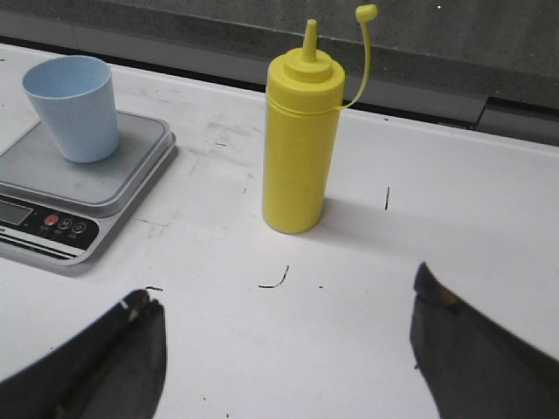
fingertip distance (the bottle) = 24 cm
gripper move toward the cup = 19 cm to the left; 1 cm up; 28 cm forward
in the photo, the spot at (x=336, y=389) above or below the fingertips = below
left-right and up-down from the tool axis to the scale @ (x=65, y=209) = 21 cm to the left; 8 cm down
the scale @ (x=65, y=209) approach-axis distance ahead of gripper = 28 cm
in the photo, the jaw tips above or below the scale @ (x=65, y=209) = below
